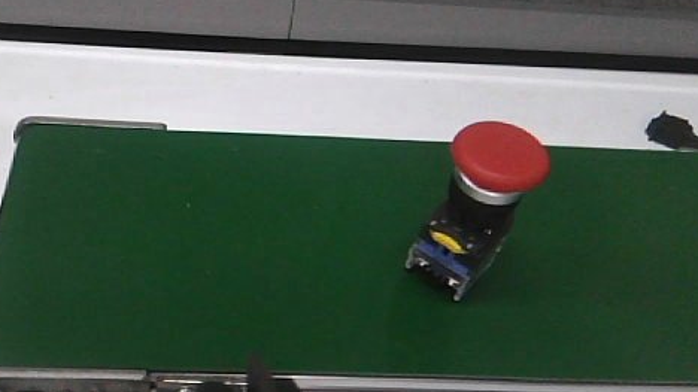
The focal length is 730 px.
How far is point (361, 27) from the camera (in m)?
0.557
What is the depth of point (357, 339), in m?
0.323
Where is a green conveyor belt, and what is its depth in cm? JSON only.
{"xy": [155, 251], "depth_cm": 34.6}
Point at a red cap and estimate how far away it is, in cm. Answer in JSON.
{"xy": [500, 157], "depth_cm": 30.3}
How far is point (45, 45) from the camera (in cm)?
54.9
